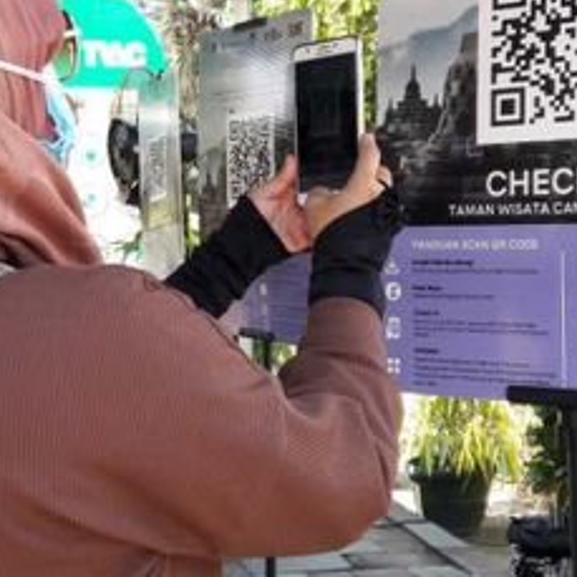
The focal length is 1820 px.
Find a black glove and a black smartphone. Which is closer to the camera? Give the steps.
Black glove: at (356, 253), depth ≈ 146.8 cm
Black smartphone: at (328, 109), depth ≈ 179.1 cm
Compare the depths: 146.8 < 179.1
Answer: black glove
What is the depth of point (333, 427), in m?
1.247
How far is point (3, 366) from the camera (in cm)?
120.9
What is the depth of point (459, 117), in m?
1.742
